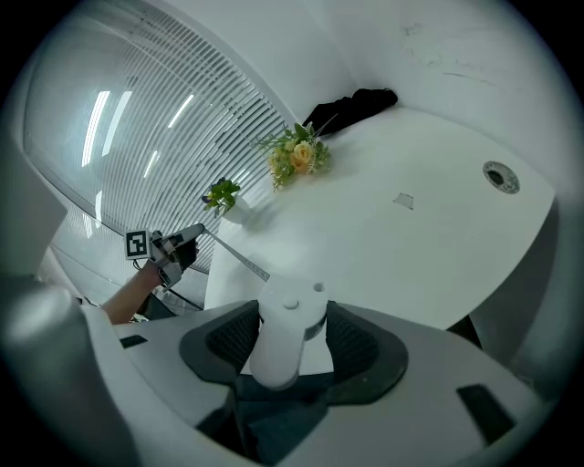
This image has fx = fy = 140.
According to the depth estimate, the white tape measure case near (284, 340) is 77 millimetres from the camera.
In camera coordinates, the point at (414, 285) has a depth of 116 millimetres.
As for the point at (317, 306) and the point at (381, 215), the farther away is the point at (381, 215).
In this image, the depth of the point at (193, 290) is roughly 1209 millimetres.
